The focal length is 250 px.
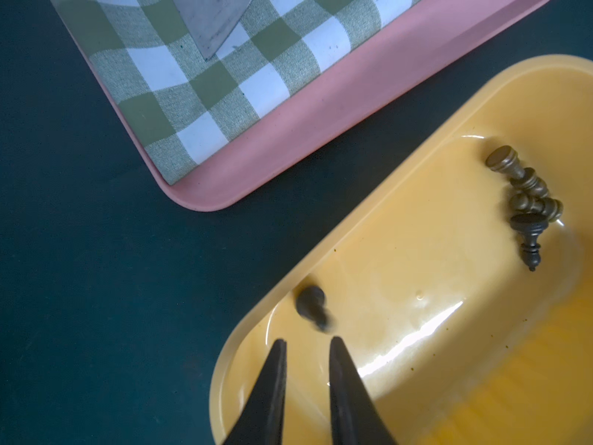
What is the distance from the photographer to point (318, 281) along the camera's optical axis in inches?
6.72

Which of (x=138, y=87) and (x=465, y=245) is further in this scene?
(x=465, y=245)

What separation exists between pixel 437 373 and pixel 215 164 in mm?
203

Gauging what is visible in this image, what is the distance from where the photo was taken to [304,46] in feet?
0.486

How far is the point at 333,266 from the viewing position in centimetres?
17.0

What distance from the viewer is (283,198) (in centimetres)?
17.1

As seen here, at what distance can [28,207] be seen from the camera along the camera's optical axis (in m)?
0.173

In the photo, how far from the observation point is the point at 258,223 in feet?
0.564

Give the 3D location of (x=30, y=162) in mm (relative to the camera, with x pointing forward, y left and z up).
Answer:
(172, 175, 37)

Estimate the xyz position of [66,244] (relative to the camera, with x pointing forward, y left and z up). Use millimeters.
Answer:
(175, 154, -13)

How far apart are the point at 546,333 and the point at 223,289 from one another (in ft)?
0.714

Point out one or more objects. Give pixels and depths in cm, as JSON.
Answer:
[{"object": "pink tray", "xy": [302, 141], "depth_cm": 16.1}]

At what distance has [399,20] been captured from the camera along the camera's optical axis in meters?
0.156

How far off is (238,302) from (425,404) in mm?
148

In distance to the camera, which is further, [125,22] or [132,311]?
[132,311]

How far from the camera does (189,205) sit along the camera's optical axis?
0.519 ft

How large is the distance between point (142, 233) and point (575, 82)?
255 mm

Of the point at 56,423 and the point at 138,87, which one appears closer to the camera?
the point at 138,87
